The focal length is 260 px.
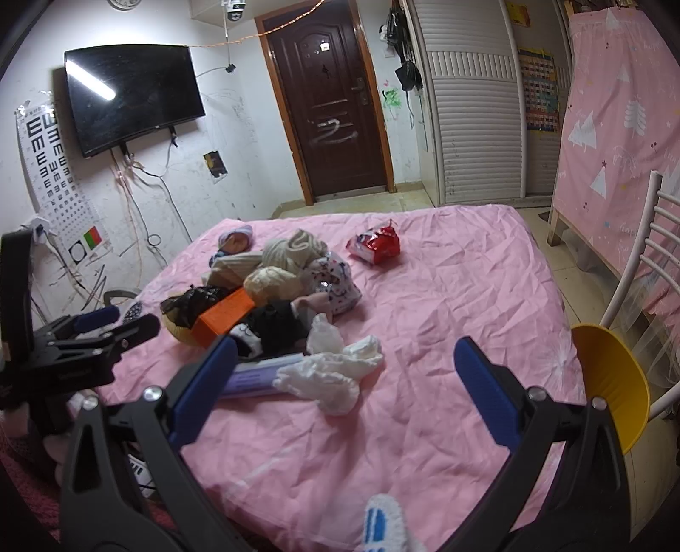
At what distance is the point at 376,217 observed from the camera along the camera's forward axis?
373 millimetres

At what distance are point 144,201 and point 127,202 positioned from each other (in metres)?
0.109

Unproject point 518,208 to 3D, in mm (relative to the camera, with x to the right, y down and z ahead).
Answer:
(1404, -479, 1732)

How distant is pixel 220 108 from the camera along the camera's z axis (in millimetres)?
1579

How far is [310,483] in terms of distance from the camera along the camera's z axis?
0.119 m

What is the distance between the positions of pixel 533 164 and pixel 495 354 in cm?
216.2

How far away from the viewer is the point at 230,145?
1.745 meters

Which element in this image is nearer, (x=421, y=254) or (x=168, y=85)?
(x=421, y=254)

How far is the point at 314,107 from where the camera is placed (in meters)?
2.055

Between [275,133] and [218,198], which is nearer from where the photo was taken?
[218,198]

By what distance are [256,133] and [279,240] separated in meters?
2.400

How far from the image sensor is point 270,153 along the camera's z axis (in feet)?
7.504

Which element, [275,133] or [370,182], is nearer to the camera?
[275,133]

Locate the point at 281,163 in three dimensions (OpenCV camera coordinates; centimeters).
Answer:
(-60.2, -101.3, 235.1)

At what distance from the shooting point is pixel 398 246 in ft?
0.921

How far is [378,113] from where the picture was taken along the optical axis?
1998mm

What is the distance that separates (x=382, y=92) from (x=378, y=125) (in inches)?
12.21

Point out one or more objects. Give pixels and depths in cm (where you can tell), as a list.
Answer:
- red snack wrapper [376, 245]: 27.8 cm
- white chair [636, 255]
- yellow bin [612, 382]
- crumpled white tissue [332, 375]: 14.0 cm
- purple-and-white packet [254, 377]: 17.5 cm
